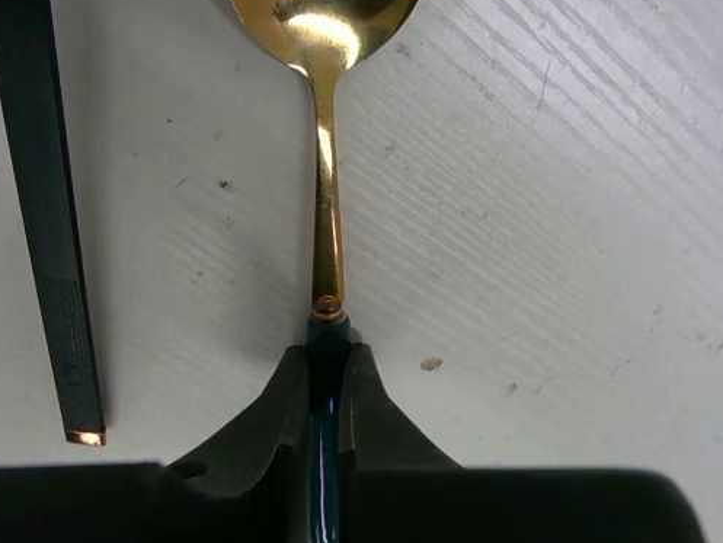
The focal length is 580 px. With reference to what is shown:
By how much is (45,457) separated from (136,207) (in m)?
0.084

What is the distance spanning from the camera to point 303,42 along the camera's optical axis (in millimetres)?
113

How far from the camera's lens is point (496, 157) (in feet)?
0.431

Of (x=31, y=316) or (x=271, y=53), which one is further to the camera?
(x=31, y=316)

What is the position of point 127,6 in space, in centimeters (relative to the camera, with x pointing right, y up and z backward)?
(-4.6, 5.2, -11.4)

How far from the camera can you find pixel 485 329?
5.94 inches

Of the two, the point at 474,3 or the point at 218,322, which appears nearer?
the point at 474,3

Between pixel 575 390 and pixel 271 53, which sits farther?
pixel 575 390

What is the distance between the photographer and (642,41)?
0.122m

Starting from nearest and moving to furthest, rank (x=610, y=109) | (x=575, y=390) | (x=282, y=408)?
(x=282, y=408) → (x=610, y=109) → (x=575, y=390)

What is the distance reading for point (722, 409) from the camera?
16.8 cm

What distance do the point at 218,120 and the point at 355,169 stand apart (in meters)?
0.032

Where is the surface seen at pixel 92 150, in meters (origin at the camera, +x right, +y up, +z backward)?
(-0.059, 0.026, -0.125)

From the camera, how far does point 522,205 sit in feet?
0.449

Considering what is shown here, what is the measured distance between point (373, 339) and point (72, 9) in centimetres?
9.9

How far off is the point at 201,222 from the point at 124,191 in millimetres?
18

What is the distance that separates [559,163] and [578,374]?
0.061 meters

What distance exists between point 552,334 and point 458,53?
76 millimetres

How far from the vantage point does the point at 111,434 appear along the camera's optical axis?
0.520 ft

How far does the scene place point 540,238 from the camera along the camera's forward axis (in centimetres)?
14.1

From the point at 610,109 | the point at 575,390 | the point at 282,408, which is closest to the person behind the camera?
the point at 282,408

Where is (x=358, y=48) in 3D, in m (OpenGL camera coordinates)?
(-0.001, 0.044, -0.114)

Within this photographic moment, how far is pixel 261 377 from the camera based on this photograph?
15.3 centimetres
